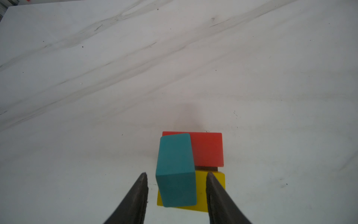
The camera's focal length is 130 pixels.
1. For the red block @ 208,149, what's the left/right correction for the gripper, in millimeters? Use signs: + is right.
+31
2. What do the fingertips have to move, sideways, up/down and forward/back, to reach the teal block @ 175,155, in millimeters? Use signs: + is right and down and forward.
-1, -7, +18
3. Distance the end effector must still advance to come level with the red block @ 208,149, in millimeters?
30
